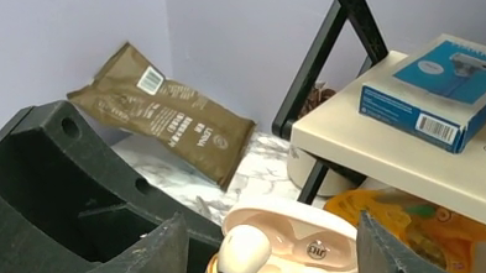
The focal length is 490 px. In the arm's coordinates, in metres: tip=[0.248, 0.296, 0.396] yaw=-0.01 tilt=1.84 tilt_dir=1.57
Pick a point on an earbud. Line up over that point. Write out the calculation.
Earbud: at (244, 252)
Spot straight below the gripper: (269, 253)
Offset right in the image ≈ -0.007 m
Offset up in the image ≈ -0.005 m
Image right, in the arm's axes = (cos(yaw), sin(yaw)) = (cos(-0.01), sin(-0.01)) = (1.000, -0.010)
Image up, in the arm's axes = (-sin(yaw), cos(yaw)) = (0.010, 1.000)
Move = offset right * image right + offset up * image up = -0.007 * (1.000, -0.010) + (-0.005) * (0.010, 1.000) = (-0.007, -0.005) m
Target = tip + move = (0.248, 0.296) + (-0.007, -0.005) = (0.241, 0.291) m
Distance to move = sqrt((-0.007)^2 + (-0.005)^2) = 0.009 m
Lined up to begin with (within 0.02 m)? 0.009 < 0.02, so yes
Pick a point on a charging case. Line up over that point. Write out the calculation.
Charging case: at (307, 236)
Spot straight below the gripper: (269, 253)
Offset right in the image ≈ 0.013 m
Offset up in the image ≈ 0.015 m
Image right, in the arm's axes = (cos(yaw), sin(yaw)) = (cos(-0.01), sin(-0.01)) = (1.000, -0.010)
Image up, in the arm's axes = (-sin(yaw), cos(yaw)) = (0.010, 1.000)
Move = offset right * image right + offset up * image up = 0.013 * (1.000, -0.010) + 0.015 * (0.010, 1.000) = (0.013, 0.015) m
Target = tip + move = (0.248, 0.296) + (0.013, 0.015) = (0.261, 0.311) m
Distance to move = sqrt(0.013^2 + 0.015^2) = 0.01985 m
Lined up to begin with (within 0.02 m)? 0.01985 < 0.02, so yes
